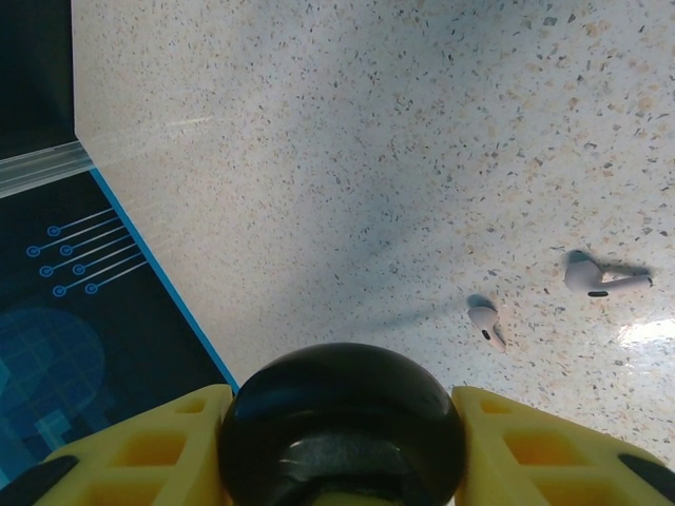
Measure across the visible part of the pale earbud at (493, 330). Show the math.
Physical size ≈ 3.0 cm
Edges: (476, 306), (504, 345)
Apparent size = sqrt((504 - 476)^2 + (345 - 306)^2) = 48 px
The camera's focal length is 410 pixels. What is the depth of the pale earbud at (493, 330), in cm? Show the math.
Depth = focal length * physical size / apparent size = 410 * 3.0 / 48 = 25.6 cm
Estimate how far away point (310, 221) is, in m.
0.327
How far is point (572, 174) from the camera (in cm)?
18.0
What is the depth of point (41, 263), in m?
0.637
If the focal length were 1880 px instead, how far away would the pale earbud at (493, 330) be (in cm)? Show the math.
Depth = focal length * physical size / apparent size = 1880 * 3.0 / 48 = 117.5 cm
